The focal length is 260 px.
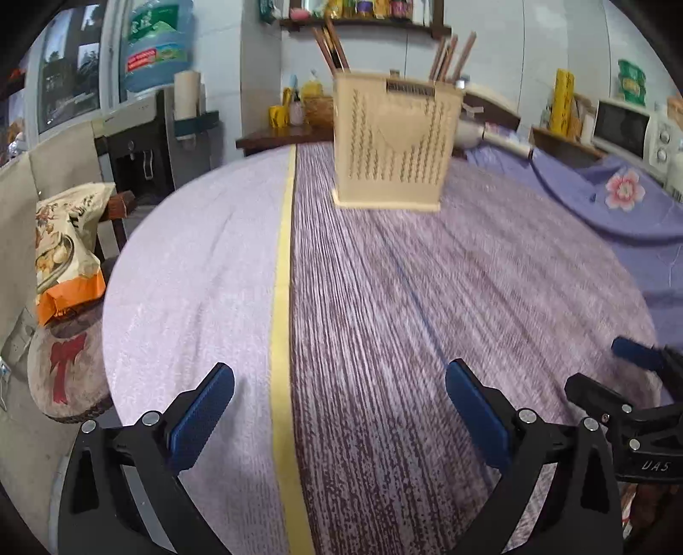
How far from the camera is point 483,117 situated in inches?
29.21

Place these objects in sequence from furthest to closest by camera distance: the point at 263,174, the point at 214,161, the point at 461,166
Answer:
the point at 214,161 > the point at 461,166 > the point at 263,174

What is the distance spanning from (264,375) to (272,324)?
0.036 m

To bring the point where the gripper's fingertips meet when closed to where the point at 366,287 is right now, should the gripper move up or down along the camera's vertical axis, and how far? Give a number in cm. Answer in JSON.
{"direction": "up", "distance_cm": 3.5}

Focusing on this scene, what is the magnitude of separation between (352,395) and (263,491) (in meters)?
0.064

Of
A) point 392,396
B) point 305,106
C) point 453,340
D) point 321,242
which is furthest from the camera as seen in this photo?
point 305,106

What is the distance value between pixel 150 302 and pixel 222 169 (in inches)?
14.16

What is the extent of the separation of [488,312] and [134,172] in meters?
1.075

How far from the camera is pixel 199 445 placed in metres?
0.069

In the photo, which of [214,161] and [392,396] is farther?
[214,161]

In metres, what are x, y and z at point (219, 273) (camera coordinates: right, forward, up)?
(-0.097, 0.193, 0.012)

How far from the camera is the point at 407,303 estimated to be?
0.174m

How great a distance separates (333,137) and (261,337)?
0.782 meters

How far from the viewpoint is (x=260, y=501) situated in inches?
3.07

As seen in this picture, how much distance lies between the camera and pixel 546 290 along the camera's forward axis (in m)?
0.191

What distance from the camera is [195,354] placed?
133 mm

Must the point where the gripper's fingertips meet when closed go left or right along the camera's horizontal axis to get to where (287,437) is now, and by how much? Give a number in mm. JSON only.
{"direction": "left", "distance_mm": 24}

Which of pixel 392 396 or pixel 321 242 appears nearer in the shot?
pixel 392 396

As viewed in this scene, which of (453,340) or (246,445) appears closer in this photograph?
(246,445)

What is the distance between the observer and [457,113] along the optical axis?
0.215 m

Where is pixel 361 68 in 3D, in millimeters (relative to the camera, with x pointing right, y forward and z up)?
(94, 882, 1001)

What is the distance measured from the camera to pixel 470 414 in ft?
0.274

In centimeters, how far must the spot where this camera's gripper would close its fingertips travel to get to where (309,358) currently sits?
1.9

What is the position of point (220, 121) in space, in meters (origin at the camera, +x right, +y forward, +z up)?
(-0.458, 0.769, 0.631)

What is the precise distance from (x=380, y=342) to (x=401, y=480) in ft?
0.261

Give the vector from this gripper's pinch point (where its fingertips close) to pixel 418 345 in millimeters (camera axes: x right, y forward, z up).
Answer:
(46, 17, 1)

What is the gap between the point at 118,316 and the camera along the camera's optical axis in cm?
14.9
